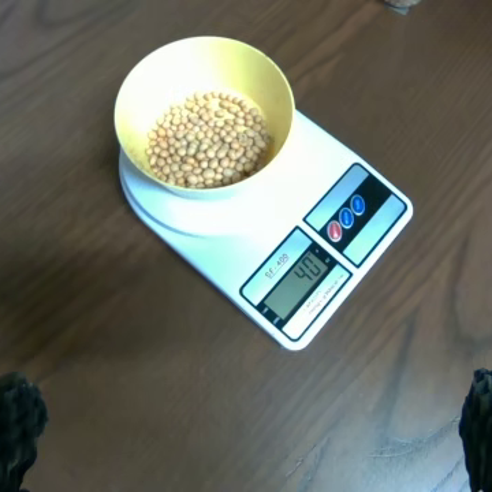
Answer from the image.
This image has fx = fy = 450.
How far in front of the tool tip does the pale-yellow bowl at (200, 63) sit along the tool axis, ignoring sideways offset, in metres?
0.280 m.
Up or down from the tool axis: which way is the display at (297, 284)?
Down.
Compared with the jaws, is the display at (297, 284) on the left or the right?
Right.
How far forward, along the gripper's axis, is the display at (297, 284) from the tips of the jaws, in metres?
0.207 m.
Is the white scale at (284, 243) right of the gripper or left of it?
Right.
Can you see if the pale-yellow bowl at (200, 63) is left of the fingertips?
Yep.
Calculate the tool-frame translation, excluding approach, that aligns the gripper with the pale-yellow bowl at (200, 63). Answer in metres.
0.041 m left, then 0.050 m up.
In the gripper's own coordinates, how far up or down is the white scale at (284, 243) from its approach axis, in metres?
0.071 m down.
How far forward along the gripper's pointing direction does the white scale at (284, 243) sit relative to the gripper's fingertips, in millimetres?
226 mm.
